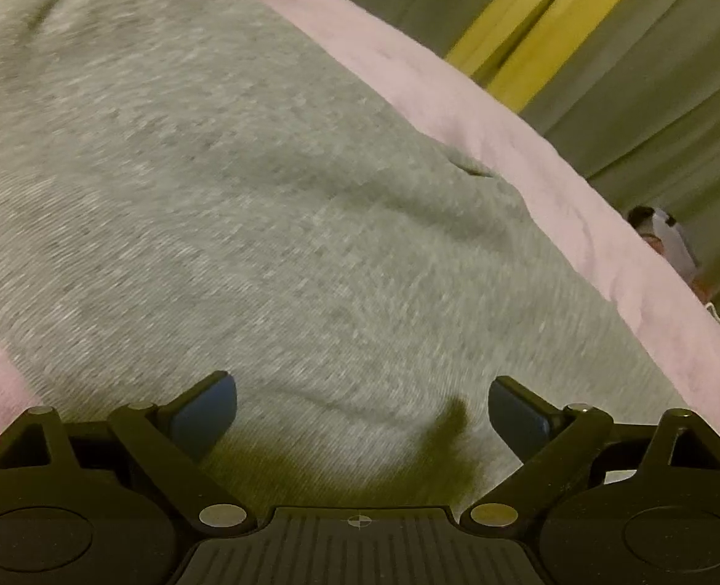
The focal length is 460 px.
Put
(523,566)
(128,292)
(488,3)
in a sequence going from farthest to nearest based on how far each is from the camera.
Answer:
(488,3) > (128,292) > (523,566)

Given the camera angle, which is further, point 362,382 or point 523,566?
point 362,382

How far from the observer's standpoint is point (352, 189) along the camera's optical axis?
0.196 meters

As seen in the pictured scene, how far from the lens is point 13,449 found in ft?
0.221

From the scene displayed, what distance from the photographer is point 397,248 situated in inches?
7.76

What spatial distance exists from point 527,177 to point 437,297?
204 mm

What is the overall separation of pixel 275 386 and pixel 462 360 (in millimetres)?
86

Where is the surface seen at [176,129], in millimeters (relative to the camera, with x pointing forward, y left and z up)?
(166, 75, 65)

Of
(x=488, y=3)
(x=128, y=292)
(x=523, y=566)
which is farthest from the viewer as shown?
(x=488, y=3)

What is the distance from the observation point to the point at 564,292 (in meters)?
0.252

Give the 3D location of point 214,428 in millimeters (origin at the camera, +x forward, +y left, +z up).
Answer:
(112, 38, -36)

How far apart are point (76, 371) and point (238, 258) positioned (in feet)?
0.233

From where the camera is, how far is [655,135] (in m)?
0.949

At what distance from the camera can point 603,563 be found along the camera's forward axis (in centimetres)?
4.7

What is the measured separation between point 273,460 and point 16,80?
17.9 centimetres

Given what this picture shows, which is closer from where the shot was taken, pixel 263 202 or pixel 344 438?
pixel 344 438

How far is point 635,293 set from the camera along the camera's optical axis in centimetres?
35.8

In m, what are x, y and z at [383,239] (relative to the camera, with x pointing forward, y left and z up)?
(0.195, -0.010, 0.023)

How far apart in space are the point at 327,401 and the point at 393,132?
0.136m

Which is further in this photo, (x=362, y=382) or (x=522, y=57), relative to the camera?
(x=522, y=57)

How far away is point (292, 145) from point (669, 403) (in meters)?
0.306

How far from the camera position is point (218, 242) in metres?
0.159

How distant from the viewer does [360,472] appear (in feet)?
0.477
